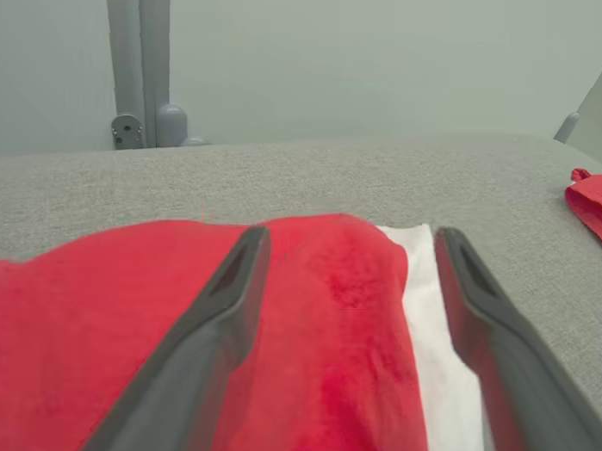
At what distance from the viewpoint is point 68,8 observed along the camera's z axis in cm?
47.6

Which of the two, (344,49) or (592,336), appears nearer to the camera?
(592,336)

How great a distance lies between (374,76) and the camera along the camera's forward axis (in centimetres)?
71.0

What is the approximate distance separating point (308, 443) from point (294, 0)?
589mm

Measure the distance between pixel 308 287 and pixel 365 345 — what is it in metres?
0.03

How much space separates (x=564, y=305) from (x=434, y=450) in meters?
0.19

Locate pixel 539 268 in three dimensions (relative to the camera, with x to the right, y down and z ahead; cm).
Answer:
(16.7, 3.0, 28.1)

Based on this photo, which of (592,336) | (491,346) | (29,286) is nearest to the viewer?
(491,346)

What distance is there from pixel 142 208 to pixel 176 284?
0.14m

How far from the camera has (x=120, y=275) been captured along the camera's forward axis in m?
0.13

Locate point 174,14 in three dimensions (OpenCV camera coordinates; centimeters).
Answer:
(-15.7, -26.5, 53.3)

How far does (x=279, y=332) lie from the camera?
0.13 meters

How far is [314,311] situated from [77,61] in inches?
20.21

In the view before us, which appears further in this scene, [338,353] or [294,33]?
[294,33]

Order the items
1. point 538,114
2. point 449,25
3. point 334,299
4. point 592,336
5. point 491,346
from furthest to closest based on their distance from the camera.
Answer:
1. point 538,114
2. point 449,25
3. point 592,336
4. point 334,299
5. point 491,346

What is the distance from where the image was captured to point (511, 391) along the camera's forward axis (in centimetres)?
6.6

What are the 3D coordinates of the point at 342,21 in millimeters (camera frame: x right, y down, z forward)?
(62, -308, 622)

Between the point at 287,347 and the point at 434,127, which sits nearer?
the point at 287,347

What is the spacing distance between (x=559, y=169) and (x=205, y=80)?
47.2cm

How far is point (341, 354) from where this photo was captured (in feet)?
0.44

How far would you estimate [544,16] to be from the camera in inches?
29.84

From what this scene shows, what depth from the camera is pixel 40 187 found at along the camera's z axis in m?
0.26

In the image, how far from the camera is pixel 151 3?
0.52 metres
